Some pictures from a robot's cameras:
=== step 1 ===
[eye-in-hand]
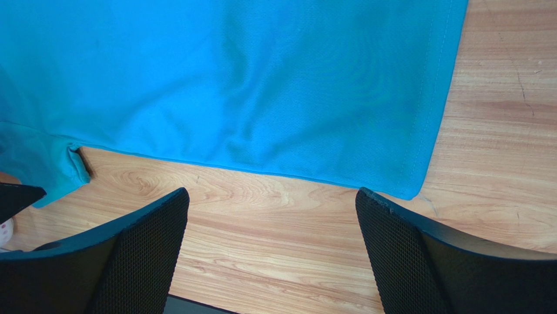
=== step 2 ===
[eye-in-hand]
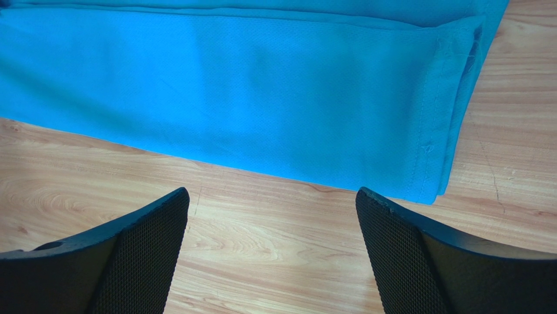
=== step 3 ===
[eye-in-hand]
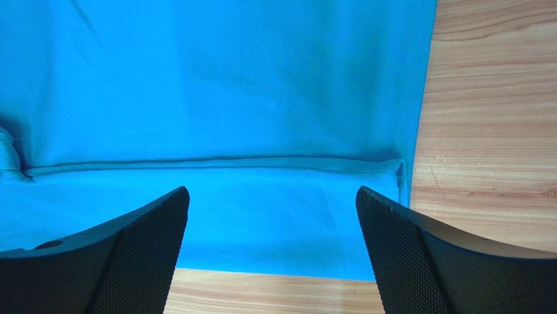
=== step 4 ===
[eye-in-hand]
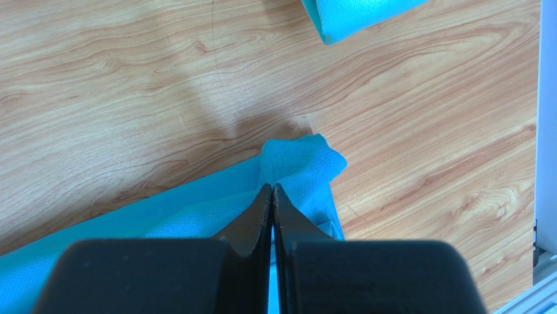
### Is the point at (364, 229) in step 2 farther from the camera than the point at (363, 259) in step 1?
no

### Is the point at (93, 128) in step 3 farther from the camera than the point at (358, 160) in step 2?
yes

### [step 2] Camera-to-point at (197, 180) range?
10.3 inches

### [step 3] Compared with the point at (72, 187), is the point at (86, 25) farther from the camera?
no

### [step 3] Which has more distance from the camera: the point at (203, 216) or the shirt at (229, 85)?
the point at (203, 216)

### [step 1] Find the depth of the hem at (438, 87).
7.4 inches

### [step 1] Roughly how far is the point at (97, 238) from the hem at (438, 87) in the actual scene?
8.2 inches

